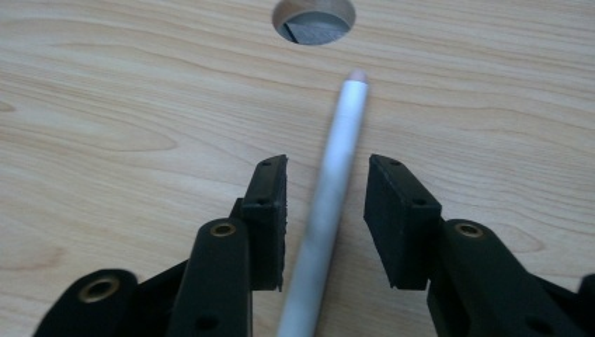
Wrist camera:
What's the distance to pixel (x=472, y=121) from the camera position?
Around 14.5 cm
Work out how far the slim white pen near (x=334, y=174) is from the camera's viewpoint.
Around 12.6 cm
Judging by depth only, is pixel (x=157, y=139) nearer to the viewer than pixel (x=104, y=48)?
Yes
